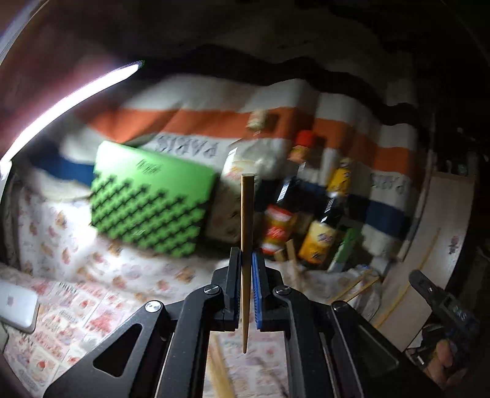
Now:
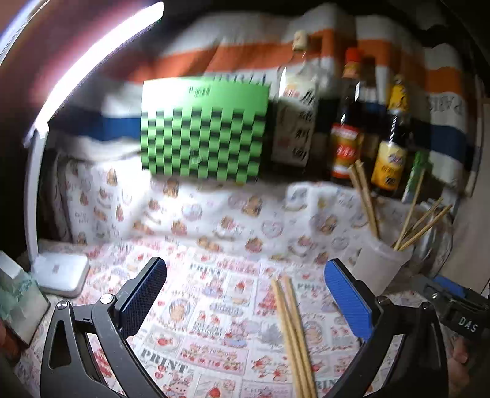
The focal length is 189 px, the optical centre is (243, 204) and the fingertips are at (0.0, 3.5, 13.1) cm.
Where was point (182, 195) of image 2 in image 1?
[124, 256]
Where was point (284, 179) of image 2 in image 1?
[215, 255]
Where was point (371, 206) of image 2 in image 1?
[297, 276]
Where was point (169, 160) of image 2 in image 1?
[114, 225]
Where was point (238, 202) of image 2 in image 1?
[173, 270]
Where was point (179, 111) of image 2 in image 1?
[128, 183]
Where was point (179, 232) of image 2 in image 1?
[119, 286]
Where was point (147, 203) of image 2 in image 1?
[92, 254]
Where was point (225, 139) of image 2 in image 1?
[166, 219]
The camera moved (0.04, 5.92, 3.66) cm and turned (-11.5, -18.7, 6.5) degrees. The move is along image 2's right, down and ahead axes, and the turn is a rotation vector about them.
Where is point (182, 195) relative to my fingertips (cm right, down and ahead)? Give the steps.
Same point in image 1: (124, 256)
Lens distortion: too large to triangulate
Depth by eye ≈ 29.5 cm
Right of the camera ≈ -9.9 cm
Down from the camera ≈ -1.4 cm
From the fingertips = (right, down, depth) - fingertips = (-9.9, -1.4, 29.5) - (0.0, 3.5, 13.1) = (-9.9, -4.9, 16.4) cm
Is that point where the fingertips would close? no
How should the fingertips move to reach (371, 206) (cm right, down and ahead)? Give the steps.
Same point in image 1: (297, 276)
Lens distortion: too large to triangulate
Depth by eye ≈ 23.1 cm
Right of the camera ≈ 18.9 cm
Down from the camera ≈ 0.3 cm
From the fingertips = (right, down, depth) - fingertips = (18.9, 0.3, 23.1) - (0.0, 3.5, 13.1) = (18.9, -3.2, 10.0) cm
Is that point where the fingertips would close? no
